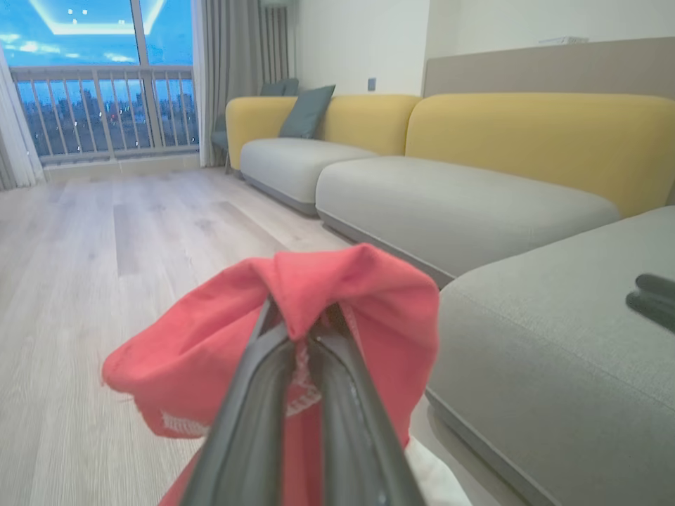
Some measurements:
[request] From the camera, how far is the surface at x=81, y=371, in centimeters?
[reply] About 87.1cm from the camera.
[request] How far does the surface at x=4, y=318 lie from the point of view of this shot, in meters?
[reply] It's about 1.051m away.
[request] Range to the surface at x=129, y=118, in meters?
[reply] The camera is 3.398m from the surface at x=129, y=118.
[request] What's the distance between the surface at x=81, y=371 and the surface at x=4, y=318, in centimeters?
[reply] Roughly 48.3cm.
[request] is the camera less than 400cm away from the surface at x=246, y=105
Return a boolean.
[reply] True
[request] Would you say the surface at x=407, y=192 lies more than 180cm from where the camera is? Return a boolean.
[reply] False
